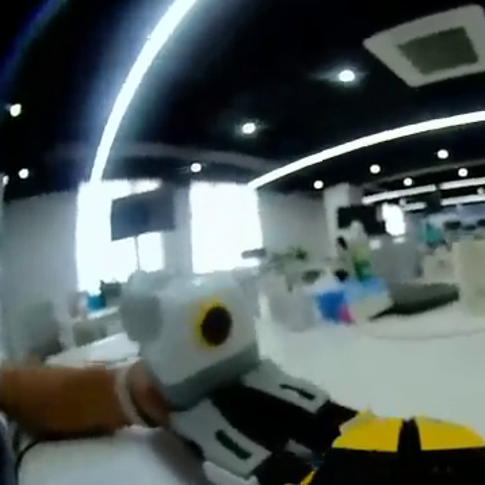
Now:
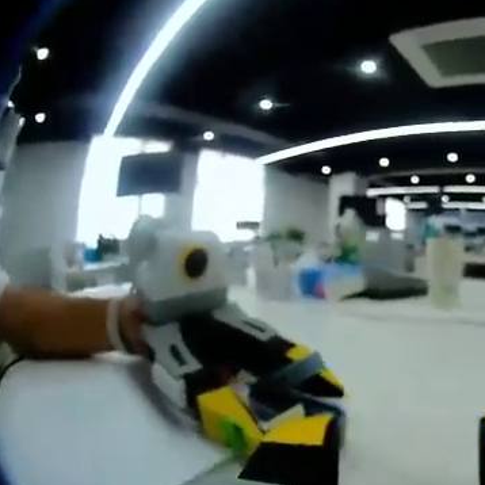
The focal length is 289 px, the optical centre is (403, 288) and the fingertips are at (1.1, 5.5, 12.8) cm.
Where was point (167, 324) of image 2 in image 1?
[197, 404]
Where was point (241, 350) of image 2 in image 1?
[287, 418]
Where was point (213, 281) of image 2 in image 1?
[240, 342]
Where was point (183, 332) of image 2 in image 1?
[220, 408]
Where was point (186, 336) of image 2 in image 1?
[225, 412]
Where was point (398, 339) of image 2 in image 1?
[450, 359]
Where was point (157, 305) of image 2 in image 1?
[177, 386]
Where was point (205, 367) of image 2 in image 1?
[273, 453]
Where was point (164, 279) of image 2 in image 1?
[179, 355]
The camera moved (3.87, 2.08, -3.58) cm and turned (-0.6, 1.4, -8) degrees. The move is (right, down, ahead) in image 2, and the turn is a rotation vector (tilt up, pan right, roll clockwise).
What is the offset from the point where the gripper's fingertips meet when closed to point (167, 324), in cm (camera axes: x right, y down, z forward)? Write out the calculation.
Match in image 1: (197, 404)
Lens distortion: too large to triangulate
Depth by eye ≈ 15.4 cm
Right of the camera ≈ -16.9 cm
Down from the camera ≈ 2.6 cm
From the fingertips = (right, down, depth) − fingertips = (-16.9, 2.6, 15.4) − (1.1, 5.5, 12.8) = (-18.0, -2.9, 2.6) cm
Between the fingers? no
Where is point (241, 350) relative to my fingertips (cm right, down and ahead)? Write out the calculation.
Match in image 1: (287, 418)
Lens distortion: too large to triangulate
Depth by eye ≈ 18.9 cm
Right of the camera ≈ -12.2 cm
Down from the camera ≈ 4.7 cm
From the fingertips = (right, down, depth) − fingertips = (-12.2, 4.7, 18.9) − (1.1, 5.5, 12.8) = (-13.3, -0.8, 6.1) cm
Between the fingers? no
